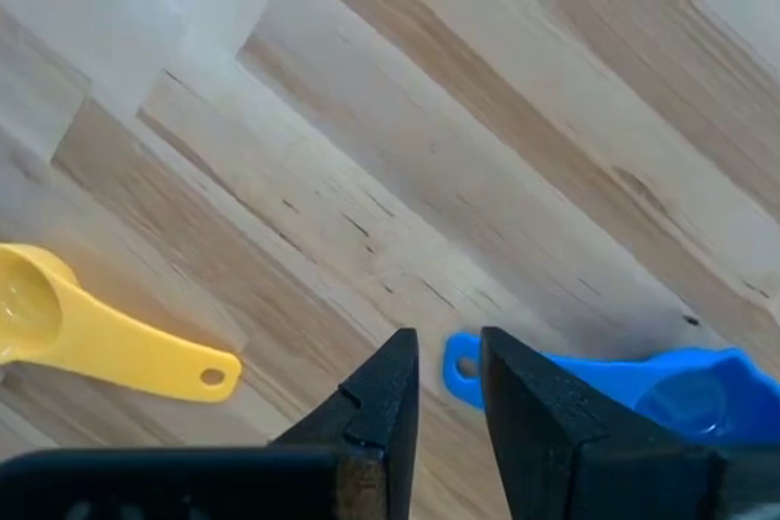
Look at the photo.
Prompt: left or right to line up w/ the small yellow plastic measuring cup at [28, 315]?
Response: left

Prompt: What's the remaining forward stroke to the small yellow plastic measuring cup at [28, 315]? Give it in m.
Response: 0.103

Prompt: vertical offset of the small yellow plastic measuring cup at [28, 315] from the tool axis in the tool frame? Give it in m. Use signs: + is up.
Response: -0.044

